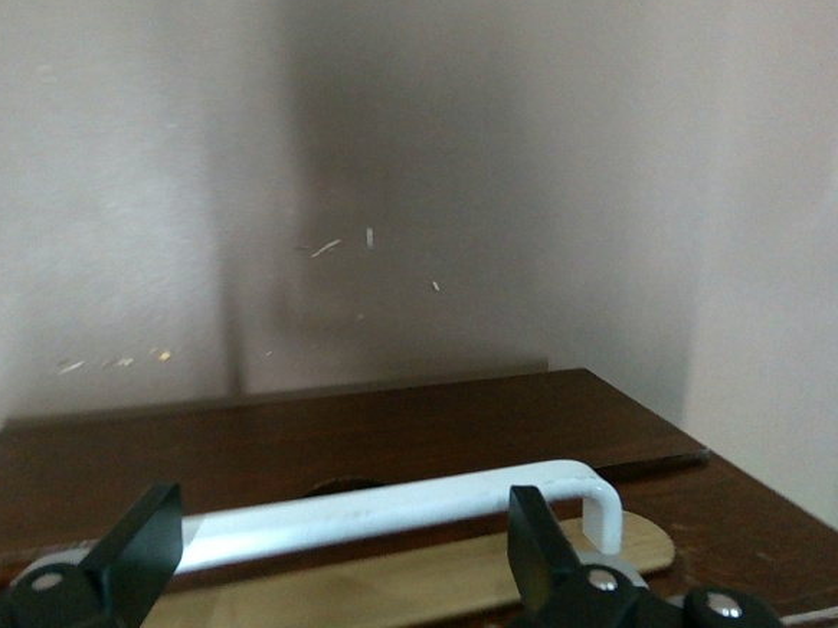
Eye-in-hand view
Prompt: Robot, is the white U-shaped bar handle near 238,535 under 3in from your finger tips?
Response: Yes

